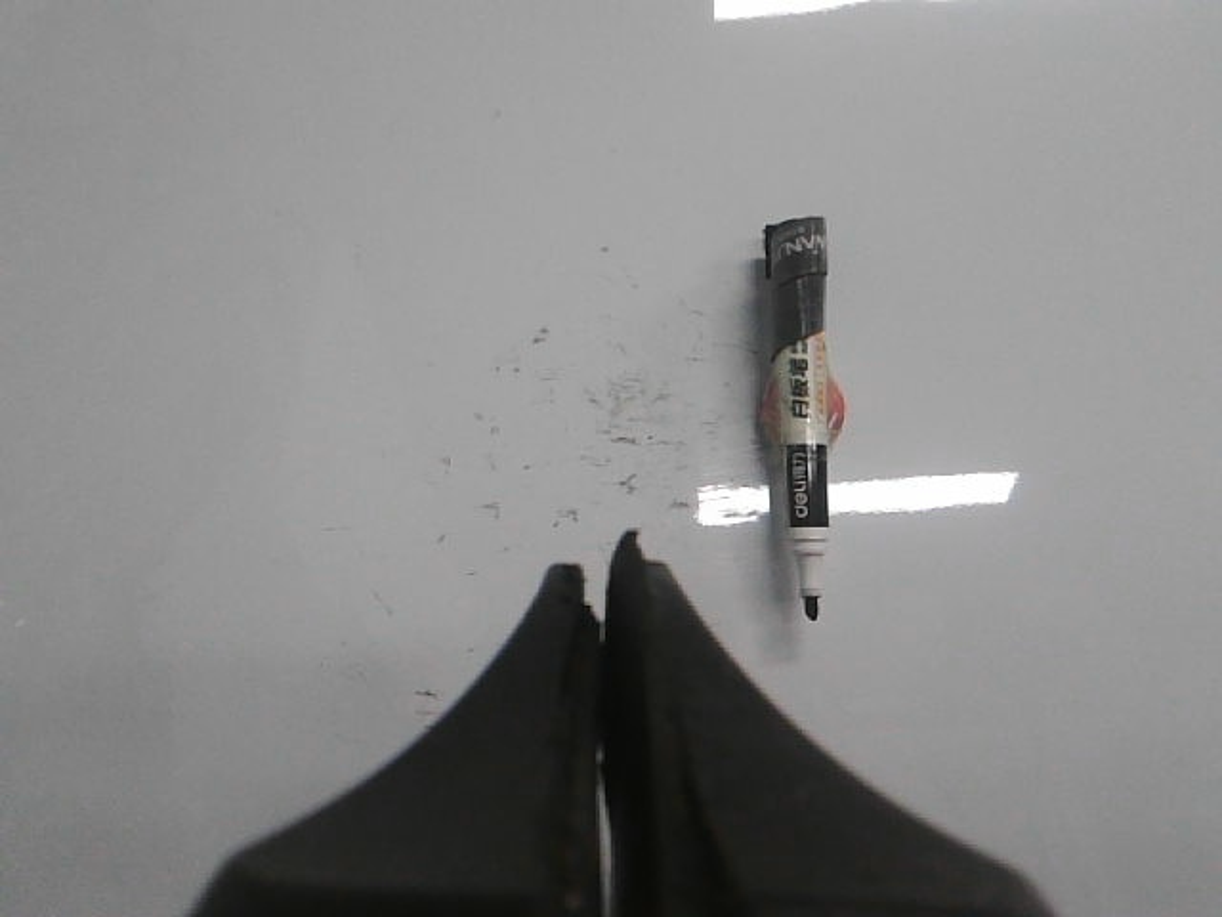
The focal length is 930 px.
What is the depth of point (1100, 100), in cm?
36.0
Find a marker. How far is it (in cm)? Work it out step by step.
Pixel: (804, 402)
Edges: (801, 218), (801, 598)
Apparent span = 598 - 218 = 380 px
True span ≈ 13.0 cm
Depth = focal length · true span / apparent span = 930 · 13.0 / 380 = 31.8 cm
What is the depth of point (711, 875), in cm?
6.0
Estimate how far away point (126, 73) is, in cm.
36.9
